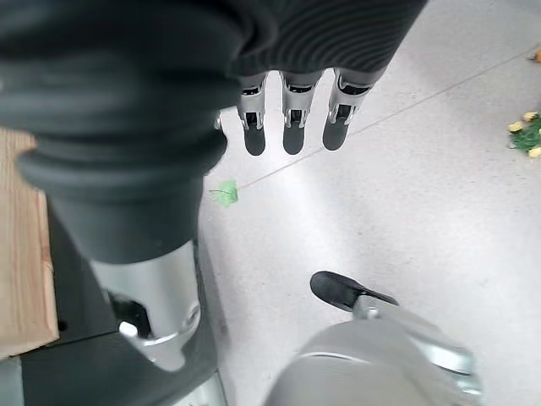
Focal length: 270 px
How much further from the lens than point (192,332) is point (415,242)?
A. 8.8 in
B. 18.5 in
B.

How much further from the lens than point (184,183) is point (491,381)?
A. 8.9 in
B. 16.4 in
B.

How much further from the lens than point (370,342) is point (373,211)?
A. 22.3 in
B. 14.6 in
B.

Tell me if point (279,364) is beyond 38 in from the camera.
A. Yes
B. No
B.

